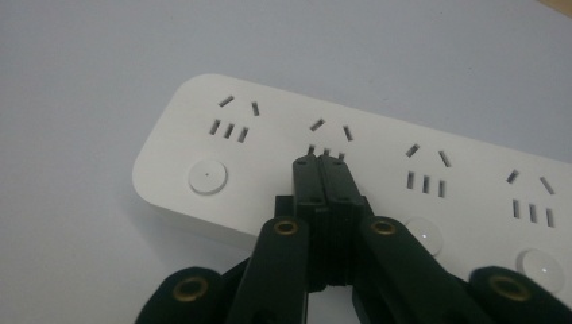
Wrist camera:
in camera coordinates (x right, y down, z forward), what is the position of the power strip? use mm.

(76, 13, 115)

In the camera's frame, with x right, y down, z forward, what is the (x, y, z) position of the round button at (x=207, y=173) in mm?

(-30, 5, 113)

